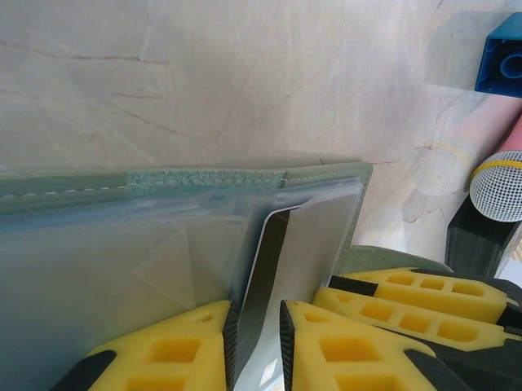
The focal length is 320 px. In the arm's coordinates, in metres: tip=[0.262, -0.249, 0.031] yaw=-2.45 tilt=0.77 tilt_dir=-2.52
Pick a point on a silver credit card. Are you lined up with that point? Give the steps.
Silver credit card: pixel (315, 236)
Spot straight below the gripper: (240, 302)
Error right in the picture ≈ 0.036 m
Error up in the picture ≈ 0.006 m
Picture right, in the arm's axes = (cos(yaw), sin(yaw)) = (cos(-2.45), sin(-2.45)) = (-0.770, -0.638)
Picture up, in the arm's axes = (-sin(yaw), cos(yaw)) = (0.638, -0.770)
Move = error right × picture right + error up × picture up = 0.036 × (-0.770, -0.638) + 0.006 × (0.638, -0.770) = (-0.024, -0.028) m
Goal = tip + move = (0.262, -0.249) + (-0.024, -0.028) = (0.238, -0.277) m
Distance to move = √((-0.024)² + (-0.028)²) = 0.037 m
Lined up (within 0.02 m)? 0.037 ≥ 0.02, so no
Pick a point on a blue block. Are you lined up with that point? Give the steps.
Blue block: pixel (502, 56)
Spot straight below the gripper: (240, 302)
Error right in the picture ≈ 0.183 m
Error up in the picture ≈ 0.059 m
Picture right, in the arm's axes = (cos(yaw), sin(yaw)) = (cos(-2.45), sin(-2.45)) = (-0.770, -0.638)
Picture up, in the arm's axes = (-sin(yaw), cos(yaw)) = (0.638, -0.770)
Move = error right × picture right + error up × picture up = 0.183 × (-0.770, -0.638) + 0.059 × (0.638, -0.770) = (-0.103, -0.162) m
Goal = tip + move = (0.262, -0.249) + (-0.103, -0.162) = (0.159, -0.411) m
Distance to move = √((-0.103)² + (-0.162)²) = 0.192 m
Lined up (within 0.02 m)? 0.192 ≥ 0.02, so no
